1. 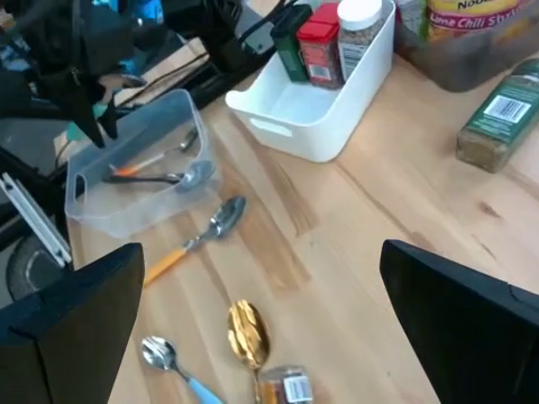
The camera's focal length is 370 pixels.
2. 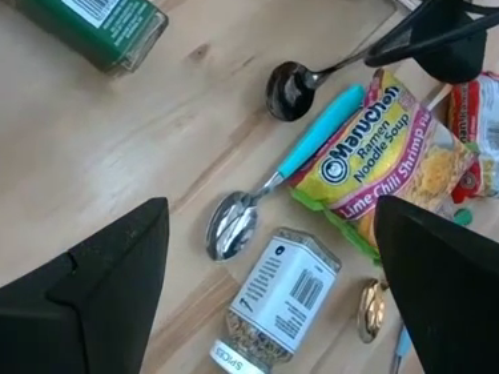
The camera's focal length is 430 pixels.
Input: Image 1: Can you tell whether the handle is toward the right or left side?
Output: Left
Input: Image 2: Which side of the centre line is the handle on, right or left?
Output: Right
